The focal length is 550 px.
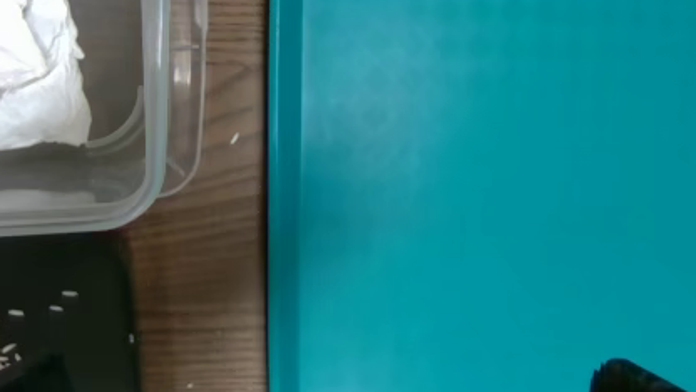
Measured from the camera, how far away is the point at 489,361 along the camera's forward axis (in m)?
0.312

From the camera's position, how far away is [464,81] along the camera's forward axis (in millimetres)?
282

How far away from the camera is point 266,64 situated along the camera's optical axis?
10.46 inches

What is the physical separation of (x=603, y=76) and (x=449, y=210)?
0.363ft

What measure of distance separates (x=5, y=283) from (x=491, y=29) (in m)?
0.272

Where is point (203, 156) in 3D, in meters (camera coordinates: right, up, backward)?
(-0.072, 0.020, -0.268)

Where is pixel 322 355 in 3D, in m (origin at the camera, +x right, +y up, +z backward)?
(-0.014, -0.086, -0.293)

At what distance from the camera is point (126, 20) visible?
0.246m

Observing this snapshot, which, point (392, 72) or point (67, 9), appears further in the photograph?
point (392, 72)

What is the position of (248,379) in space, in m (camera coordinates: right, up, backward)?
(-0.054, -0.098, -0.292)

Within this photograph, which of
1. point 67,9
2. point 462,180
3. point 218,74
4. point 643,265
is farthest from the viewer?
point 643,265

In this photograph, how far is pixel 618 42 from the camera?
0.962ft

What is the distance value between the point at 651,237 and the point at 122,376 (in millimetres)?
301

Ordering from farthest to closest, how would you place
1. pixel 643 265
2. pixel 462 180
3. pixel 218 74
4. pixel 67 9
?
1. pixel 643 265
2. pixel 462 180
3. pixel 218 74
4. pixel 67 9

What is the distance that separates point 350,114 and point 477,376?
165 mm

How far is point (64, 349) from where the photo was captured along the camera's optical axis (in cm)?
26.7

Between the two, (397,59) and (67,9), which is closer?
(67,9)

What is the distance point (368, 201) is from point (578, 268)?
129mm

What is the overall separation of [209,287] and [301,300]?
0.158ft

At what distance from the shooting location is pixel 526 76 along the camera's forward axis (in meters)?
0.287

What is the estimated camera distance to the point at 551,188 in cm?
30.1

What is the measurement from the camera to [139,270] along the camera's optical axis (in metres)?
0.272

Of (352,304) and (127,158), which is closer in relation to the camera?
(127,158)
